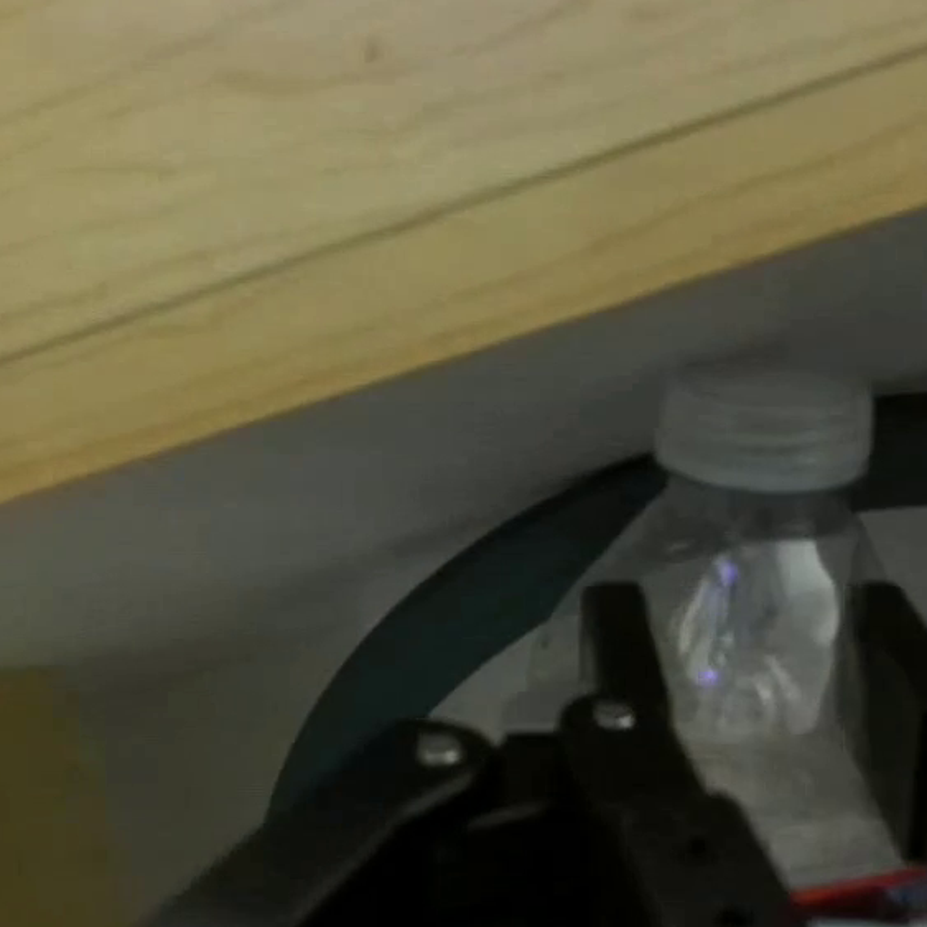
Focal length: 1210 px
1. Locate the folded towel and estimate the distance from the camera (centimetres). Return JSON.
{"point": null, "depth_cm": null}
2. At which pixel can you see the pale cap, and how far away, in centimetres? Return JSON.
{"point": [766, 428], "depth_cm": 17}
